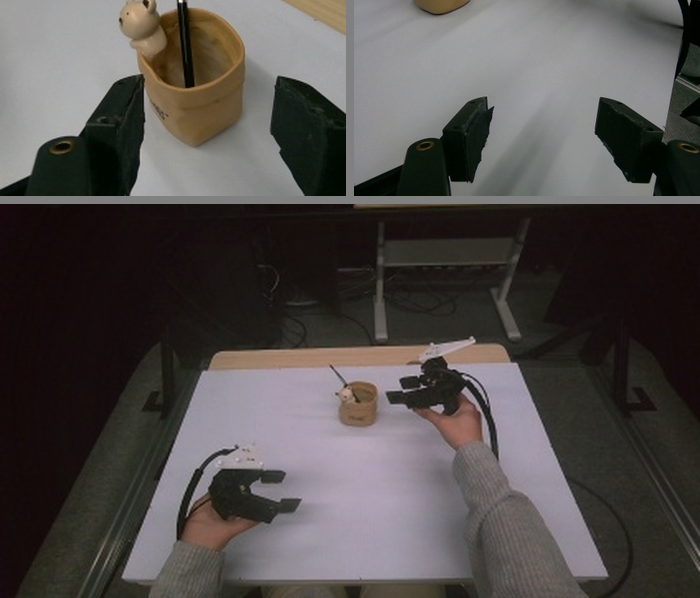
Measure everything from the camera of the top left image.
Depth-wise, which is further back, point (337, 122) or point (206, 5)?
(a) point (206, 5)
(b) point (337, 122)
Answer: a
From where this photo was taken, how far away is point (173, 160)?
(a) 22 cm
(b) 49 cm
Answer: a
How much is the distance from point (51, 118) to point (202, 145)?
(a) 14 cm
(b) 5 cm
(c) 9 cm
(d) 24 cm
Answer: a
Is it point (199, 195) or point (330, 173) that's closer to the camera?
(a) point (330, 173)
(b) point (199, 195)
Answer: a
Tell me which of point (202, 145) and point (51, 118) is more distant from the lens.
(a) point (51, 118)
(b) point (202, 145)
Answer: a
